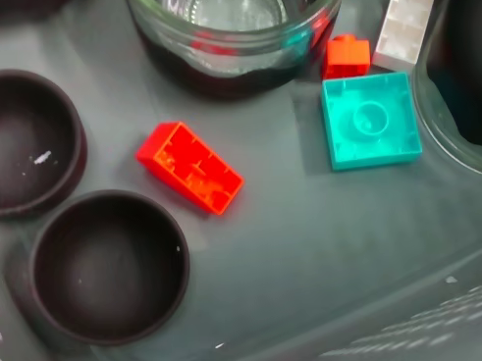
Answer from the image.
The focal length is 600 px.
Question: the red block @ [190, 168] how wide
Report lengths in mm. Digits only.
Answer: 19

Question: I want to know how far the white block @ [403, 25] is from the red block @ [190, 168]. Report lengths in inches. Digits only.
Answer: 3.7

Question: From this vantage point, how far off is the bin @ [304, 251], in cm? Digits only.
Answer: 21.3

